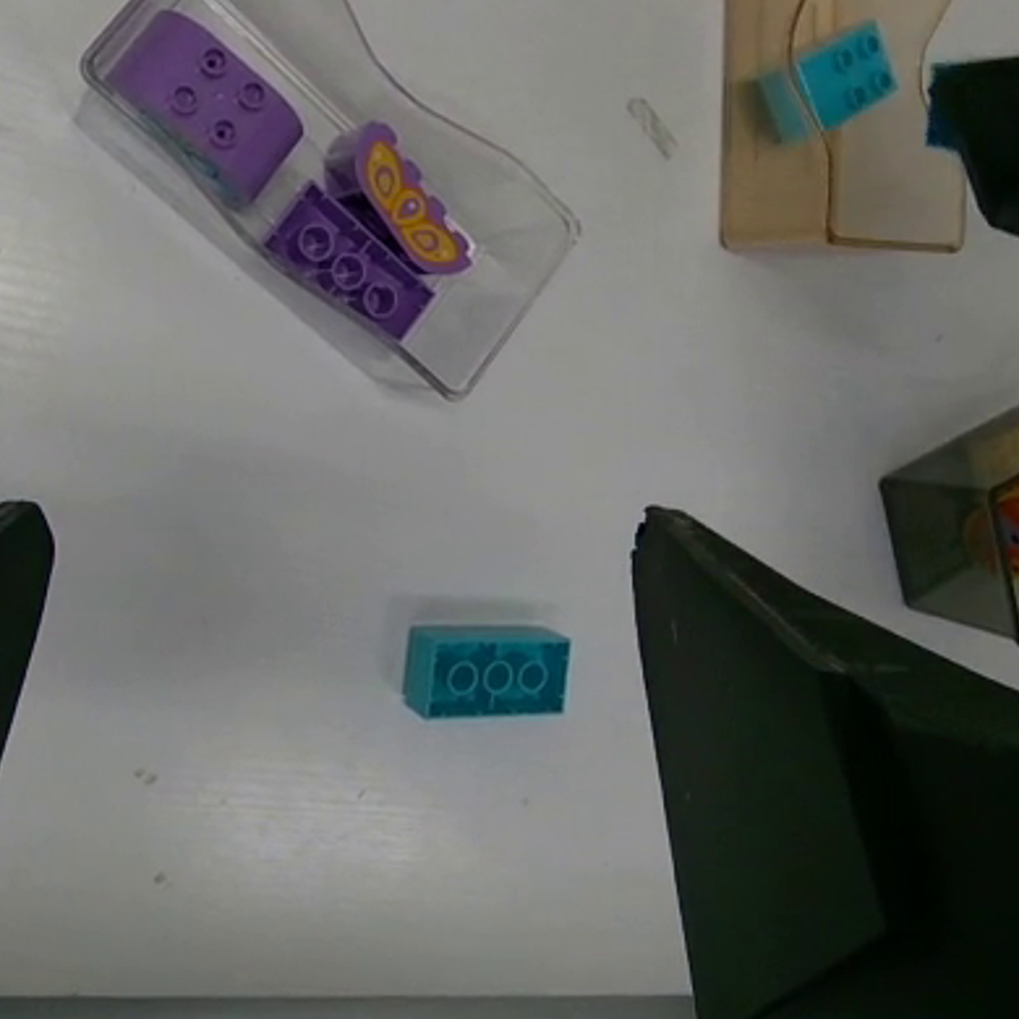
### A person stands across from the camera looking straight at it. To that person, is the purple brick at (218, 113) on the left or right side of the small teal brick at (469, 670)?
right

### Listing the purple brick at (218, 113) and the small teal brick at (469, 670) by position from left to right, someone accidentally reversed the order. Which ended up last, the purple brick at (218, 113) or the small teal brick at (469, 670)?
the purple brick

